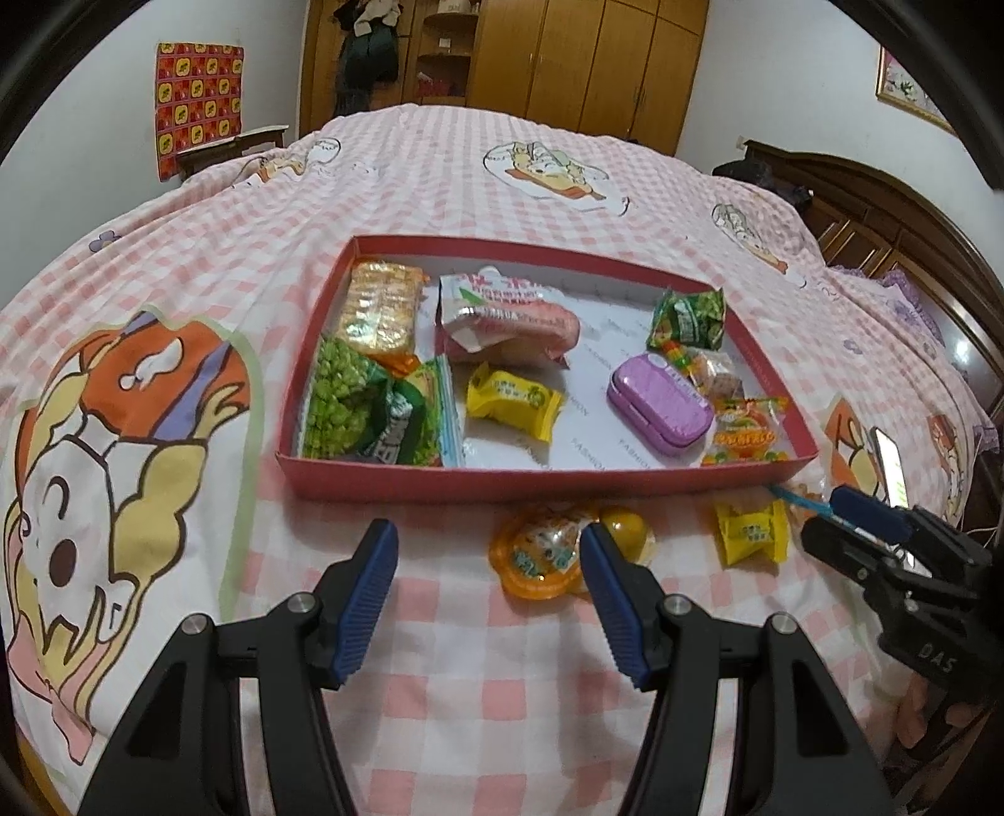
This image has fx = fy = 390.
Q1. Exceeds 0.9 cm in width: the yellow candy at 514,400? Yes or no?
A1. yes

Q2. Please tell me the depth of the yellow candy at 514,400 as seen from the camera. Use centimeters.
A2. approx. 16.7 cm

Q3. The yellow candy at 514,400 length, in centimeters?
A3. approx. 4.3 cm

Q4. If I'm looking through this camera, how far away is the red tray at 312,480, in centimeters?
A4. approx. 12.8 cm

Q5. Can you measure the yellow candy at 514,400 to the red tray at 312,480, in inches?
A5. approx. 3.5 in

